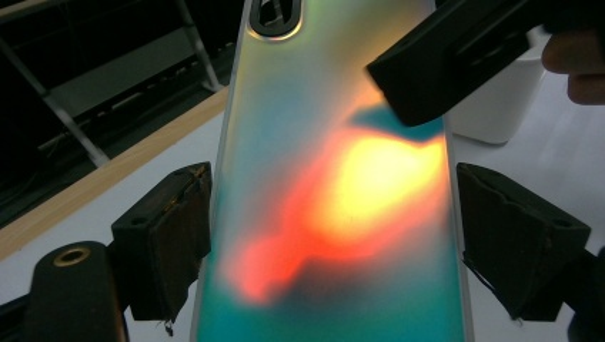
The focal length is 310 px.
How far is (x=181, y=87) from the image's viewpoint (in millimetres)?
2027

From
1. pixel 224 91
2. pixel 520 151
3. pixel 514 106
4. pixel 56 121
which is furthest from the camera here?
pixel 56 121

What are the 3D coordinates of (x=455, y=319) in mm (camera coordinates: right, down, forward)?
(40, 38, 80)

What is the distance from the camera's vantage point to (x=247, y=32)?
0.100m

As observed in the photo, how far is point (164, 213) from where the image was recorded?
2.66 inches

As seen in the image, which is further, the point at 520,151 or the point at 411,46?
the point at 520,151

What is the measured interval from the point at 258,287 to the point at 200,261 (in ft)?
0.054

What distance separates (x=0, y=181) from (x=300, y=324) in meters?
2.072

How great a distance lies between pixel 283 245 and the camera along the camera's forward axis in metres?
0.081

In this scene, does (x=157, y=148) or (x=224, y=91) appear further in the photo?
(x=224, y=91)

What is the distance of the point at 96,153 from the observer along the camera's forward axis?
5.016ft

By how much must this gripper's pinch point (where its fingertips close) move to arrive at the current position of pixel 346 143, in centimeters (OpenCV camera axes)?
(0.3, -1.5, -2.7)

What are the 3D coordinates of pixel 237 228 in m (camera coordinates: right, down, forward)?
(-0.017, 0.015, 0.081)

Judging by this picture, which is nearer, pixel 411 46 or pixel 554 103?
pixel 411 46

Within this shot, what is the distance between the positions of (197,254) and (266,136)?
36 millimetres

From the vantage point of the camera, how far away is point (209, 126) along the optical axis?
437 mm

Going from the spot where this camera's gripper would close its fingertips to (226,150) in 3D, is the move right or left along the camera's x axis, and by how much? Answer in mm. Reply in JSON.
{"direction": "left", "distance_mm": 31}

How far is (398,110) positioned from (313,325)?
6.1cm

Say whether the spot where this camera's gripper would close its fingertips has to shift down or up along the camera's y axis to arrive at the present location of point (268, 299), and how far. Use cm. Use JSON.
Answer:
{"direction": "down", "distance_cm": 2.5}

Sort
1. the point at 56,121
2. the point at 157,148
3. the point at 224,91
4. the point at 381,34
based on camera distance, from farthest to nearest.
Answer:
the point at 56,121
the point at 224,91
the point at 157,148
the point at 381,34

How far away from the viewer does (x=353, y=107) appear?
3.56 inches

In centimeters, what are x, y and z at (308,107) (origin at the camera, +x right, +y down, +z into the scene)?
(0.2, -1.9, 9.0)

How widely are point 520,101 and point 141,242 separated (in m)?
0.314

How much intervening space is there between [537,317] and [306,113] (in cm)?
7.4

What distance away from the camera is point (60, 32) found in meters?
1.425

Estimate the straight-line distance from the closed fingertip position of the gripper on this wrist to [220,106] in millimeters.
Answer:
435

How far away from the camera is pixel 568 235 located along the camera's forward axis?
0.060m
